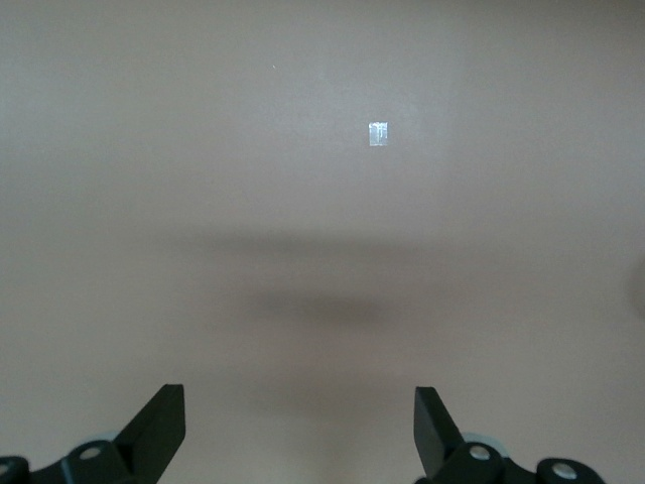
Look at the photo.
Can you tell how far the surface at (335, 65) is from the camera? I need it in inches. 19.6 inches.
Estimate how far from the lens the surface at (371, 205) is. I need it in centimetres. 54.0 centimetres.
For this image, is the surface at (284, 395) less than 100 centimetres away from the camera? Yes.
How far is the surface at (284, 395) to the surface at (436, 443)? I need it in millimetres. 526 millimetres.
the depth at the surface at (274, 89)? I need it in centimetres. 50.8 centimetres.
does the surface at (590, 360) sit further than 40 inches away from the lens No.
